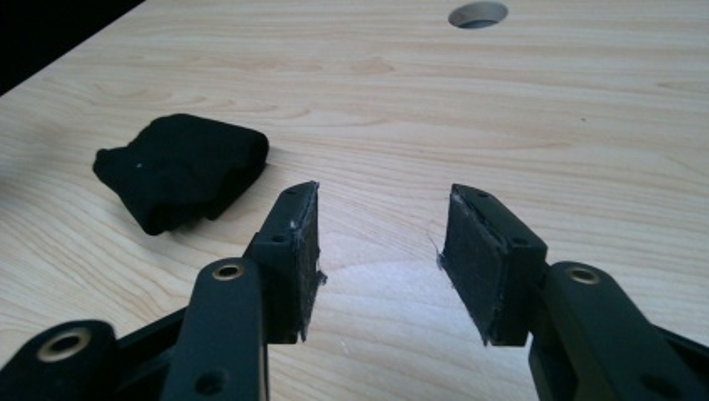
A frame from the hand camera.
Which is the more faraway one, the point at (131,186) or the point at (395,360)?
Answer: the point at (131,186)
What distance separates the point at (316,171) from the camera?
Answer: 23.6 centimetres
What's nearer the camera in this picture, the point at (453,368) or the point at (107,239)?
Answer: the point at (453,368)
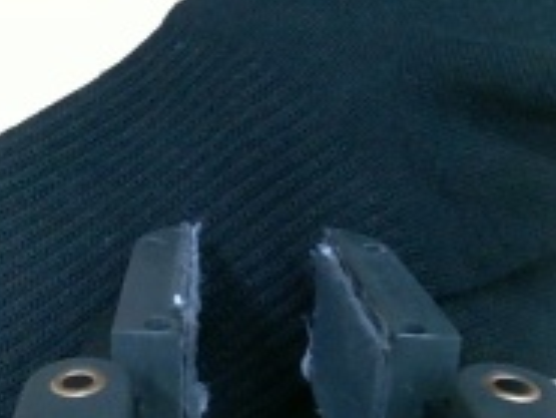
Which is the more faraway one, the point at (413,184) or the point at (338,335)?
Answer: the point at (413,184)
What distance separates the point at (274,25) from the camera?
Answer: 13.8 centimetres
